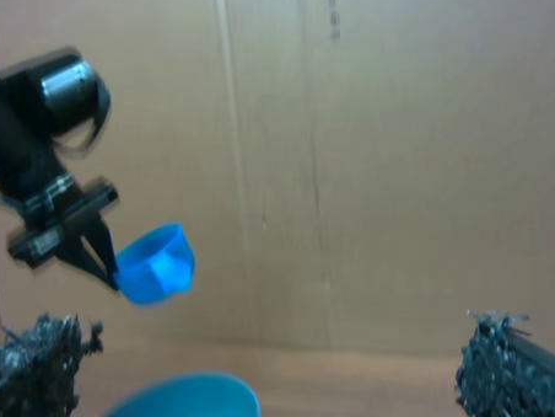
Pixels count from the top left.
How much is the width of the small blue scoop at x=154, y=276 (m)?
0.08
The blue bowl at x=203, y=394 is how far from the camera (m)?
0.46
